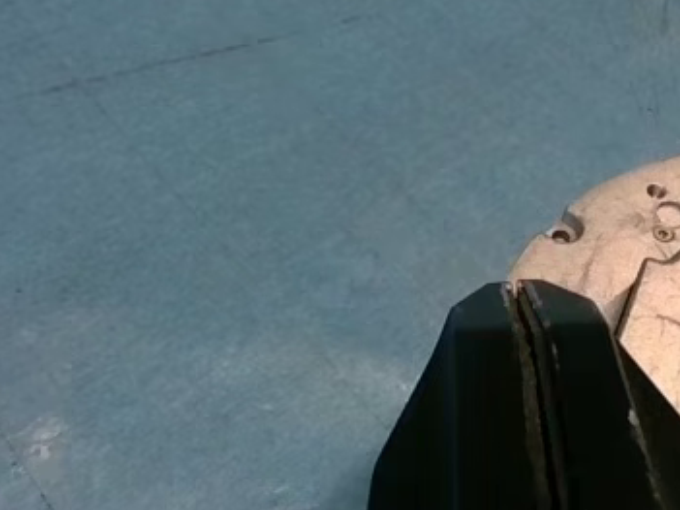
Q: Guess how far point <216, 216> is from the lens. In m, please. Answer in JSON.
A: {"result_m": 0.148}
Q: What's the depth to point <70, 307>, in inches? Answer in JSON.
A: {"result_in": 5.3}
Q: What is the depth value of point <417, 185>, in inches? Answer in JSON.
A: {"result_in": 6.2}
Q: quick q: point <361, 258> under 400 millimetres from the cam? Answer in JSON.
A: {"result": true}
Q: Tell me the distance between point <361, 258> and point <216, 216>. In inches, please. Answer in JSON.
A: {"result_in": 1.1}
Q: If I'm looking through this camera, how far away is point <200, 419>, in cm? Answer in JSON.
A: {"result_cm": 12.6}
